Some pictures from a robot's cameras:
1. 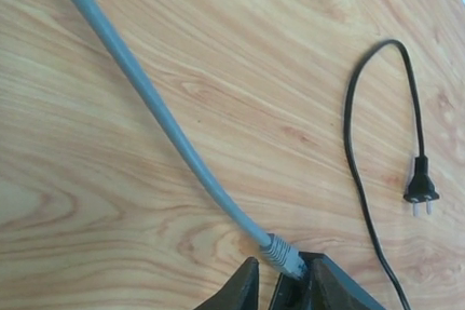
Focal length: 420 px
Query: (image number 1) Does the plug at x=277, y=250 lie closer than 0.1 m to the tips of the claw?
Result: yes
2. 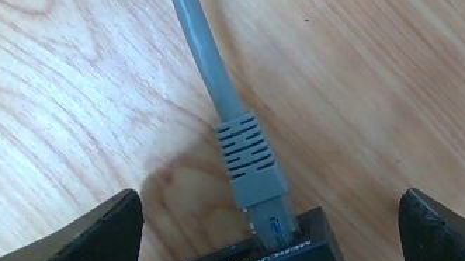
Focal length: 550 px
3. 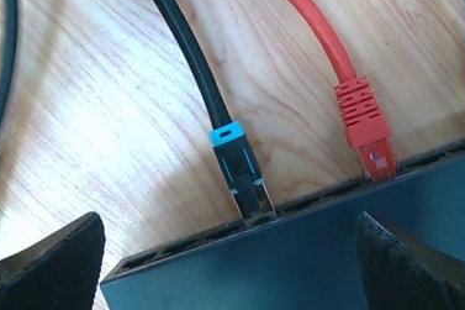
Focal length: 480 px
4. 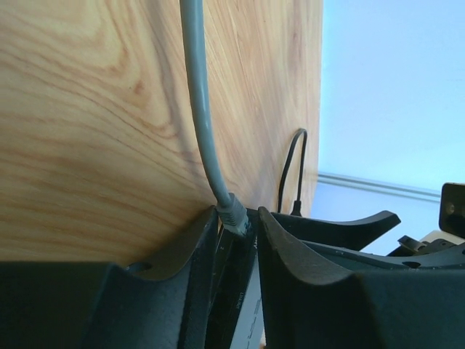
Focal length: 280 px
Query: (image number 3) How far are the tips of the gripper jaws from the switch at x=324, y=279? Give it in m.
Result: roughly 0.04 m
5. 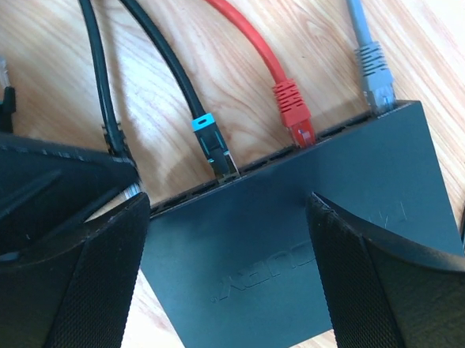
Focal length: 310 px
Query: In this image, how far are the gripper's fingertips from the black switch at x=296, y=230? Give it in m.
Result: roughly 0.04 m
